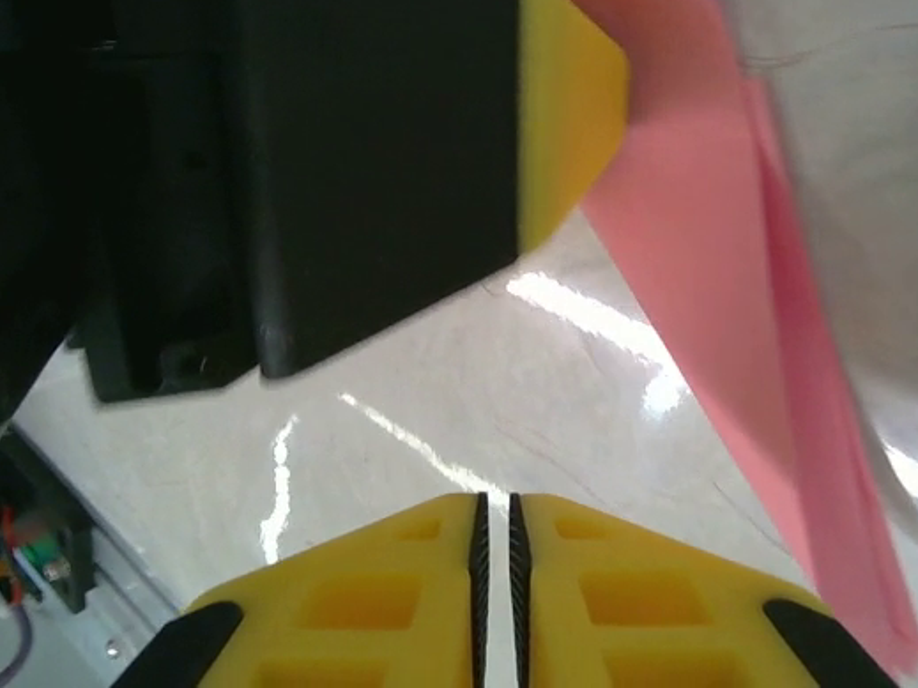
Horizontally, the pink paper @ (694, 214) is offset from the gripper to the right.
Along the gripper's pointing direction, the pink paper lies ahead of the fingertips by 4.3 cm.
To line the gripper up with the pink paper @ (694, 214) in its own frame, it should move 3.4 cm right and 2.8 cm up.
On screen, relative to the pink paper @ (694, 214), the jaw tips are lower.
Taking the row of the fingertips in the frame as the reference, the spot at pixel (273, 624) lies below it.
